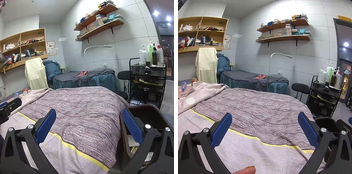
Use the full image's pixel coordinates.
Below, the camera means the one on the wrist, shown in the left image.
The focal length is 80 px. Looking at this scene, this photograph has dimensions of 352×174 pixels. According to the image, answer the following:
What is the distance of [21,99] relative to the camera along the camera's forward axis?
0.58m

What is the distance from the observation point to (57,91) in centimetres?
79.3

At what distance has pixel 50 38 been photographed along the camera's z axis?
2.62 metres

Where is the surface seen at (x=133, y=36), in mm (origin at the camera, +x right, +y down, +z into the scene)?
(658, -731, 888)

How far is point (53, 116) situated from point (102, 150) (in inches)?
6.12

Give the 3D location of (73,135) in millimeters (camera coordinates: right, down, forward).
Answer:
(-38, 137, 201)

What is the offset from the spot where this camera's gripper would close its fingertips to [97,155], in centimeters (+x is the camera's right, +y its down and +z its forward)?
(1.9, 12.8, 1.7)

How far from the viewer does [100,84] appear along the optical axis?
1.07 m

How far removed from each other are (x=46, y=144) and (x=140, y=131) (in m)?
0.23

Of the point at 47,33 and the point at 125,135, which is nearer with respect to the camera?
the point at 125,135

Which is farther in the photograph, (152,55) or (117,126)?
(152,55)

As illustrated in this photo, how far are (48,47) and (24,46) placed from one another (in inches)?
49.75

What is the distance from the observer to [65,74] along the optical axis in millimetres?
2290

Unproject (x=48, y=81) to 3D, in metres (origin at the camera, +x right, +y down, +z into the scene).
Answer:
(-1.105, -0.169, 2.180)

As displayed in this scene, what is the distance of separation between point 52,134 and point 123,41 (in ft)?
4.50

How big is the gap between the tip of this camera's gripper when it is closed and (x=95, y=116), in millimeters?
169

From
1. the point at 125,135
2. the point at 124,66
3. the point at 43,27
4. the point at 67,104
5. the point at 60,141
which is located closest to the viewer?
the point at 60,141

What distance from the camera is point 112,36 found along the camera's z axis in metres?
1.17

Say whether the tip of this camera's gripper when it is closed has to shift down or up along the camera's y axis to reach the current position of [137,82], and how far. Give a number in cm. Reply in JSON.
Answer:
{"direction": "up", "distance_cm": 7.6}

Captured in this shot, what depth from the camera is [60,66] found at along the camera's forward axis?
291.3 cm

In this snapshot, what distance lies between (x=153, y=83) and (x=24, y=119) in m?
0.94

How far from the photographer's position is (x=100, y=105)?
34.4cm

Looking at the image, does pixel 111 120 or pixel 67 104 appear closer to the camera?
pixel 111 120

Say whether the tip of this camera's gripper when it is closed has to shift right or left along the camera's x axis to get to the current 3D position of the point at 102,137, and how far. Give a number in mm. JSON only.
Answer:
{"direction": "right", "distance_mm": 36}

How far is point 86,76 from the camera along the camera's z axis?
3.394 ft

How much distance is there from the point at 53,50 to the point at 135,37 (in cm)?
284.6

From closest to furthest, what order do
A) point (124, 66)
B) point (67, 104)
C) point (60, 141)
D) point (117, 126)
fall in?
point (60, 141), point (117, 126), point (67, 104), point (124, 66)
